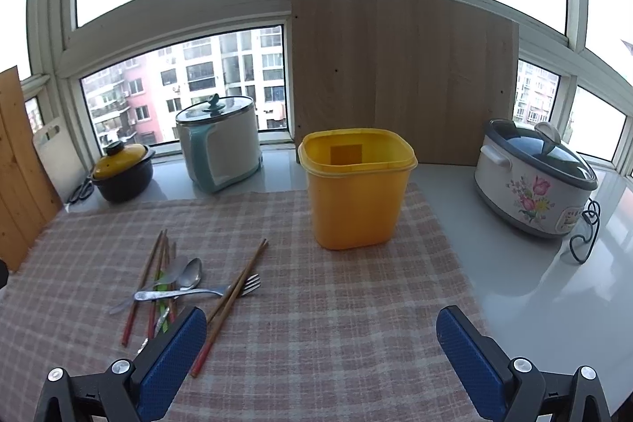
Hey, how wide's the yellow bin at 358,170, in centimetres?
12.6 centimetres
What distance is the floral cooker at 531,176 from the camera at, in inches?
13.7 inches
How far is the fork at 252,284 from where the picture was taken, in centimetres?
34.5 centimetres
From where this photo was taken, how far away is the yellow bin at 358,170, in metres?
0.299 metres
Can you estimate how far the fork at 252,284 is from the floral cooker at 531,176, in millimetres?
462 millimetres
